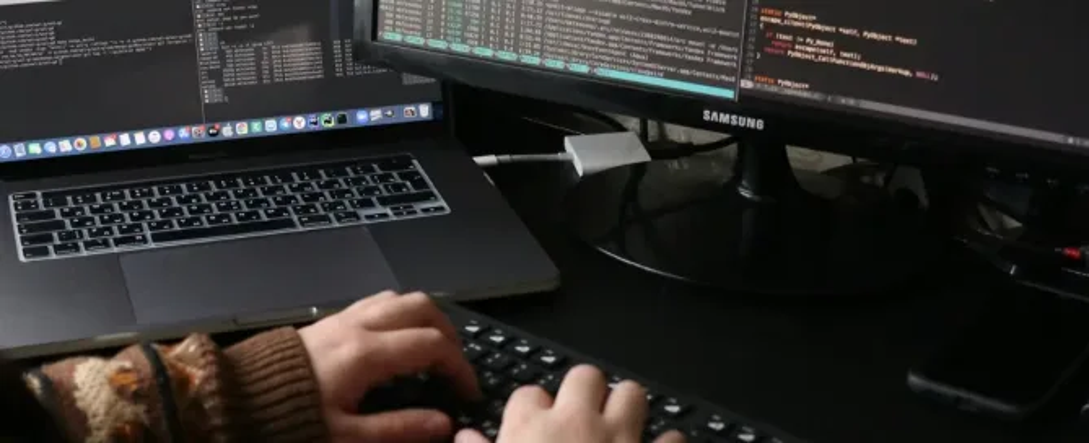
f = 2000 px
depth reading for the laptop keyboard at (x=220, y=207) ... 1.3 m.
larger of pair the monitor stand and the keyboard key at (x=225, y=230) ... The monitor stand.
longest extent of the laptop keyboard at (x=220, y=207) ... 0.3 m.
